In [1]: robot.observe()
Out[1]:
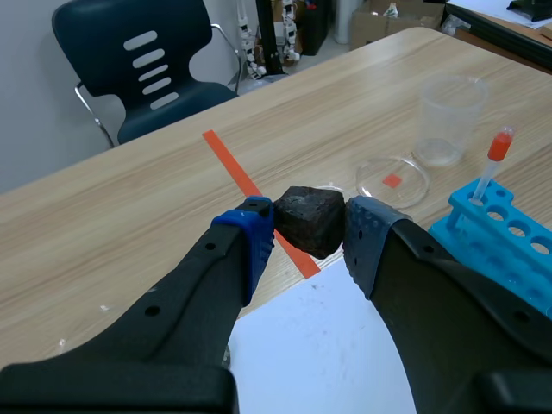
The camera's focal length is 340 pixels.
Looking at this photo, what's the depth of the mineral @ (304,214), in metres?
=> 0.131 metres
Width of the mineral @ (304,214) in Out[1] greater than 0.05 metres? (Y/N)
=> N
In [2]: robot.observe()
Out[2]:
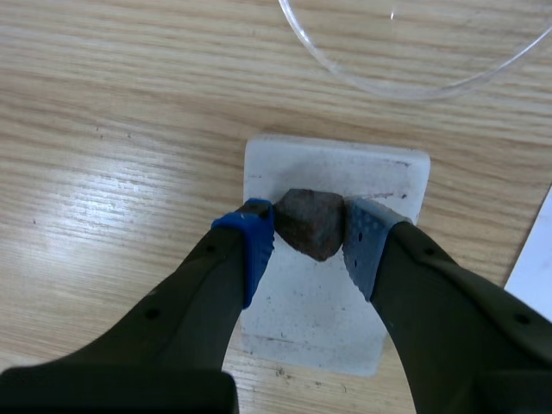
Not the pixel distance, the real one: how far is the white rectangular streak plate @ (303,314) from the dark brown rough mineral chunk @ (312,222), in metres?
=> 0.041 metres
